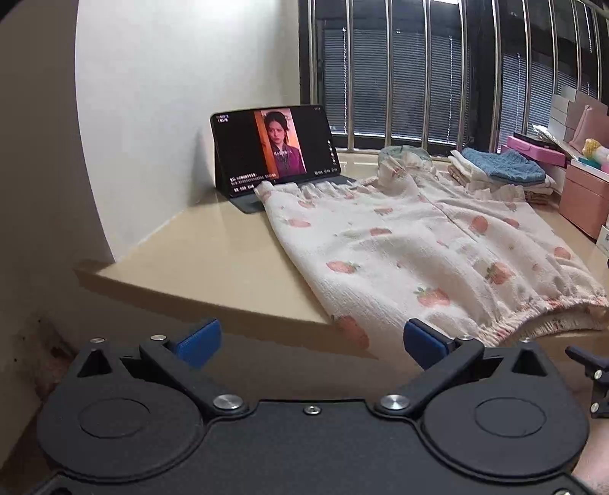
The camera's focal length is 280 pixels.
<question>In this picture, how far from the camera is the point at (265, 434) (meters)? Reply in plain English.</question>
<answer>The distance between the lens and the point at (265, 434) is 0.050 meters.</answer>
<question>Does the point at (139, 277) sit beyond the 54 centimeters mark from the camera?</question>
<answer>nope</answer>
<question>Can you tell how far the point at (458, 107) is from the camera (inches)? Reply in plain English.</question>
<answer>The point at (458, 107) lies at roughly 33.6 inches from the camera.</answer>
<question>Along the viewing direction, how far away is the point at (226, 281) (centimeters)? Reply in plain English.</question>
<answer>Along the camera's viewing axis, the point at (226, 281) is 32.6 centimeters out.</answer>
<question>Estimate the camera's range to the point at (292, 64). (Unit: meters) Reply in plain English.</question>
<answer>In camera coordinates, the point at (292, 64) has a depth of 0.913 meters.</answer>
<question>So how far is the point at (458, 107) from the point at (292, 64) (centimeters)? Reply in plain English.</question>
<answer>The distance separating the point at (458, 107) and the point at (292, 64) is roughly 64.6 centimeters.</answer>
